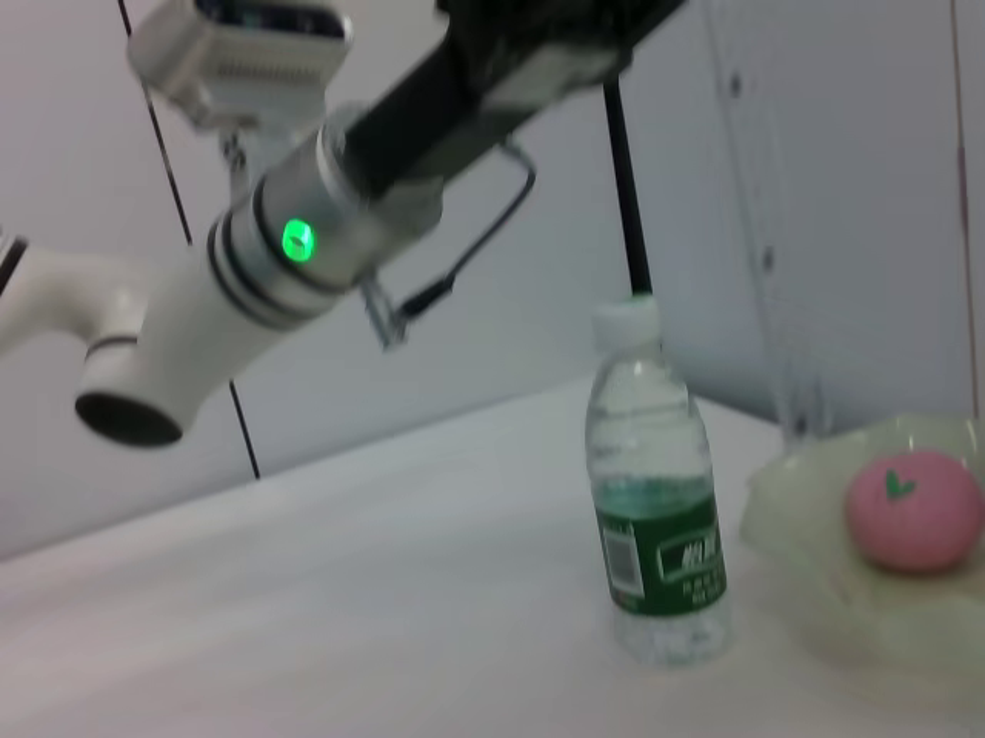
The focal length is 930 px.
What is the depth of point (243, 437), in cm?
83.2
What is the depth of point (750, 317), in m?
0.785
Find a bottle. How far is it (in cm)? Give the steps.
Position in the image: (644, 429)
Edge pixels: (626, 304), (678, 664)
Size in pixels = √((678 - 626)² + (664 - 304)²) = 364 px
Actual size ≈ 18.1 cm
Distance from the camera = focal length × actual size / size in pixels = 930 × 18.1 / 364 = 46.2 cm
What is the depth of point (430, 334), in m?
0.881
